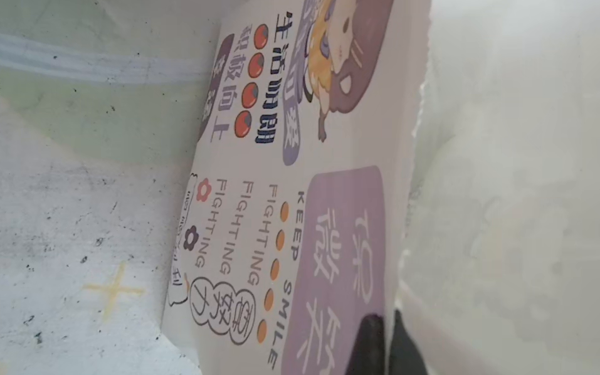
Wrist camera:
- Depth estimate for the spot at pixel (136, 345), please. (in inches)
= 12.4
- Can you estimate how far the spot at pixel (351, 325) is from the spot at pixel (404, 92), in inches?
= 2.3
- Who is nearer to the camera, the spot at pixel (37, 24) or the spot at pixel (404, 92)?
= spot at pixel (404, 92)
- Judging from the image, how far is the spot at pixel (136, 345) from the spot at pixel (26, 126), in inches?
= 5.6
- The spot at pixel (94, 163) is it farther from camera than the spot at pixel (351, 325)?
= Yep
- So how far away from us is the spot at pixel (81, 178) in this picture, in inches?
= 11.9
